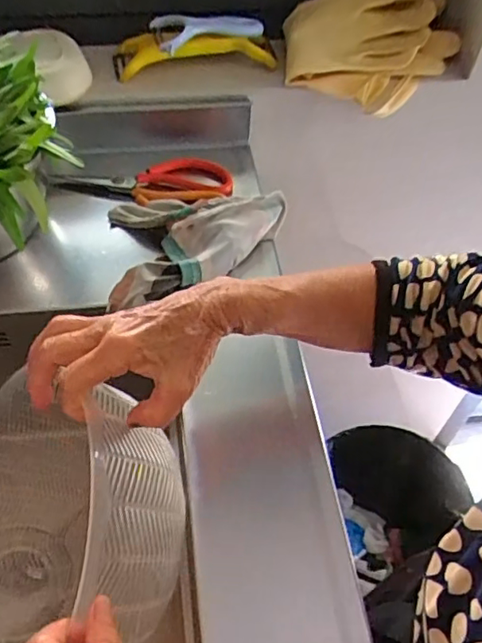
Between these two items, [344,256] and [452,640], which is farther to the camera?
[344,256]

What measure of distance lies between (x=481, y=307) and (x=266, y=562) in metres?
0.421

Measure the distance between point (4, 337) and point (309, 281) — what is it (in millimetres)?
307

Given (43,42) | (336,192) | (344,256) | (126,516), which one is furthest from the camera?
(344,256)

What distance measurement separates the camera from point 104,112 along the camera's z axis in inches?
25.63

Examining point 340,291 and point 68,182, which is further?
point 68,182

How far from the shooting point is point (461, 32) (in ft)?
2.369

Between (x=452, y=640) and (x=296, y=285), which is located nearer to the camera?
(x=452, y=640)

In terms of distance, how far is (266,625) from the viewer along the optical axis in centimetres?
64.7

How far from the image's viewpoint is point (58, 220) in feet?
2.126

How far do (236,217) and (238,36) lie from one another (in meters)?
0.243

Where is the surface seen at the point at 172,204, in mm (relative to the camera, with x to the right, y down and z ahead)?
(-70, -117, 593)

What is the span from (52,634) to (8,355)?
0.325m

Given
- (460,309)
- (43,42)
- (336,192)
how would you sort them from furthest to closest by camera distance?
(336,192) → (43,42) → (460,309)

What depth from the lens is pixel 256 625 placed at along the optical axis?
2.122 feet

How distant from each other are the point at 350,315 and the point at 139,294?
0.198m

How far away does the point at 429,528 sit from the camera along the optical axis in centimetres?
106.7

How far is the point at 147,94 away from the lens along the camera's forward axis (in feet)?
2.158

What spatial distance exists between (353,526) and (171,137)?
2.727 feet

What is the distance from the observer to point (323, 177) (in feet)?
2.941

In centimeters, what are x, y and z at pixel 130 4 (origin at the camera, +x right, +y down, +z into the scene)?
(-13.7, -38.8, 74.0)

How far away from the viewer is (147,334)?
366 mm

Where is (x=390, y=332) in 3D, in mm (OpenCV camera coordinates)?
(106, 8, 423)
